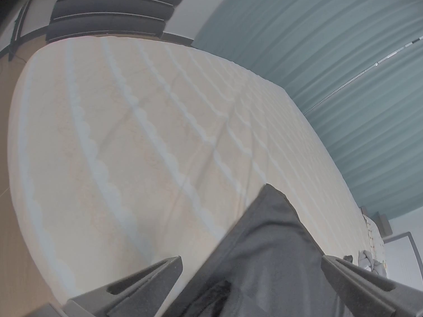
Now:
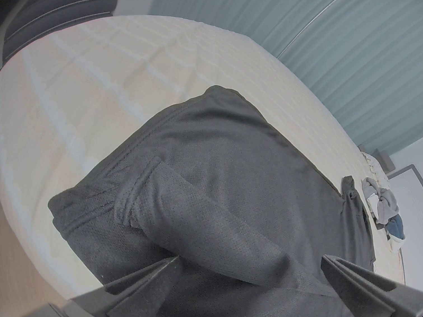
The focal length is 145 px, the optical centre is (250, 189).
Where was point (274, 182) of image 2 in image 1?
[297, 281]
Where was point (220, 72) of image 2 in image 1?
[268, 157]
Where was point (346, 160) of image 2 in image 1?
[349, 233]
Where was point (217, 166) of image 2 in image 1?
[266, 277]
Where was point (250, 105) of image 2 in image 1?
[291, 208]
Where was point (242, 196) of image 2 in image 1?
[278, 298]
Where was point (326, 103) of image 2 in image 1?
[340, 164]
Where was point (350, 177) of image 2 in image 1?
[350, 256]
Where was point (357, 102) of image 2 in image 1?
[368, 167]
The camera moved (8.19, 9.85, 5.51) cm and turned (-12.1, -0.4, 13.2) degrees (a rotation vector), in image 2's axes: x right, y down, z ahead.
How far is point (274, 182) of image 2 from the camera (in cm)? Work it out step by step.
In image 1: (297, 281)
Lens distortion: too large to triangulate
Depth by eye ≈ 19.2 cm
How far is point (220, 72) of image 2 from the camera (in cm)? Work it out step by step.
In image 1: (268, 157)
Lens distortion: too large to triangulate
Depth by eye ≈ 25.3 cm
